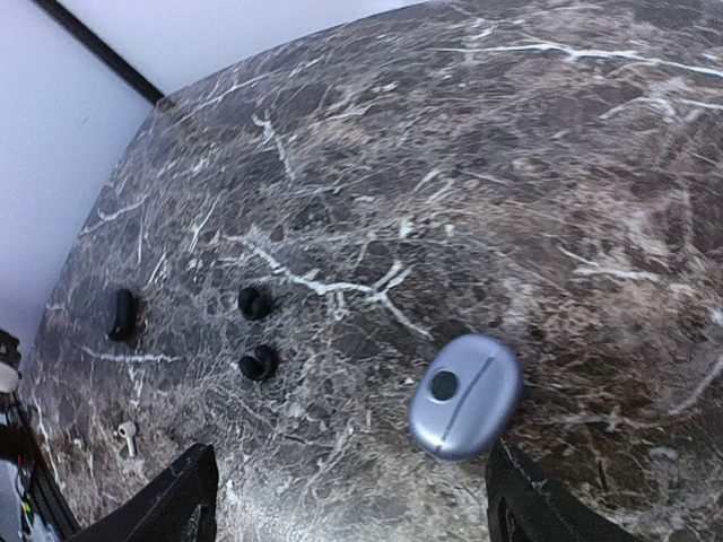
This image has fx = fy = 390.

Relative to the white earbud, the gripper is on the right.
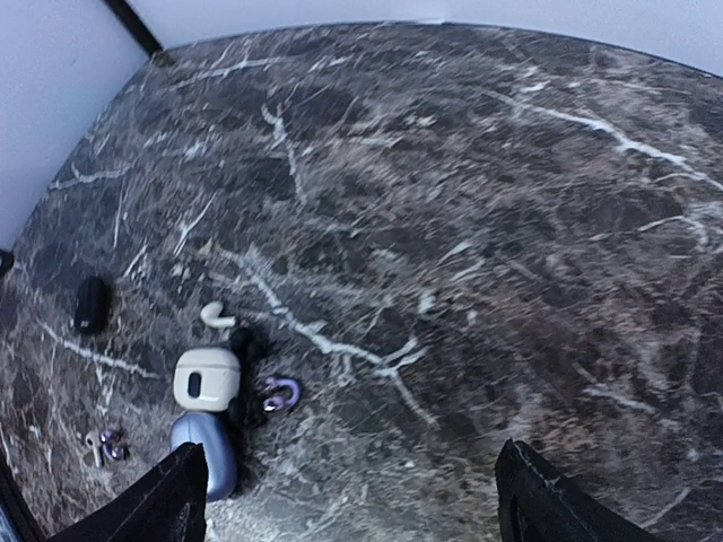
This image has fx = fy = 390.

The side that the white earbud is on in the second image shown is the left.
